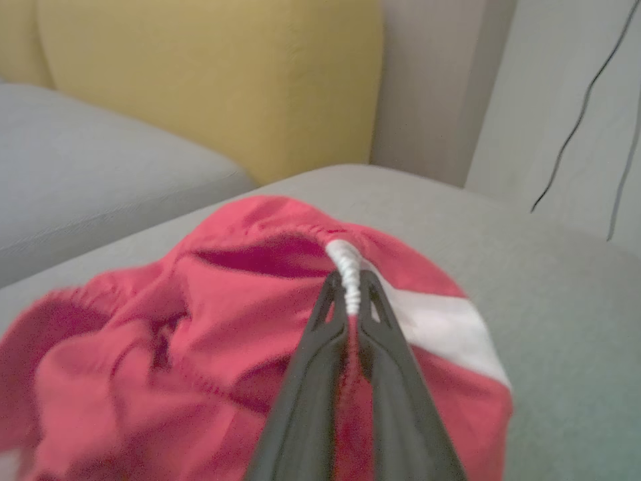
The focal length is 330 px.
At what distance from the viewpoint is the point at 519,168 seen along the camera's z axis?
859mm

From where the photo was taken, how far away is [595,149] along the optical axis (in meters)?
0.730

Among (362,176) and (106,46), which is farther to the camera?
(106,46)

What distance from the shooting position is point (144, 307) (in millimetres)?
126

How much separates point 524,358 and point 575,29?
0.848 meters

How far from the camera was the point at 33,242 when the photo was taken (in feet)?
1.256

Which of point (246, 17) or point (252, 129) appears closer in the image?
point (246, 17)

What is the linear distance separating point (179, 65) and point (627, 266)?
2.693ft

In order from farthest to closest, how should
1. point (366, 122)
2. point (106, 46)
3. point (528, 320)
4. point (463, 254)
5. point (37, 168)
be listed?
1. point (106, 46)
2. point (366, 122)
3. point (37, 168)
4. point (463, 254)
5. point (528, 320)

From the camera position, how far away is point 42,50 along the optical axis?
115.4cm

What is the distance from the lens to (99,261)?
0.919ft

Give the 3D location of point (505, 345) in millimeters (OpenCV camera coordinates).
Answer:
(127, 72, 210)

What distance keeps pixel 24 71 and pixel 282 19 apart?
1.305 meters

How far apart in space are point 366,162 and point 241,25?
1.274 ft

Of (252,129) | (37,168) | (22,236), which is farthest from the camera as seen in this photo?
(252,129)

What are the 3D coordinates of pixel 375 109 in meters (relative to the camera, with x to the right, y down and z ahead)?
(0.129, -0.302, 0.758)

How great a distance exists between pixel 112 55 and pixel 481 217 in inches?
37.50

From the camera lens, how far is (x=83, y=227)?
1.367 ft

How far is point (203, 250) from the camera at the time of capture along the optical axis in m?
0.127

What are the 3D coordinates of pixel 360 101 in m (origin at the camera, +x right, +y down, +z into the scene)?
(0.086, -0.291, 0.690)

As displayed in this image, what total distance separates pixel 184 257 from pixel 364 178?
38.4cm

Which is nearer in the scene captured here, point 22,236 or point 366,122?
point 22,236

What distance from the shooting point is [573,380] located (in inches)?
7.57
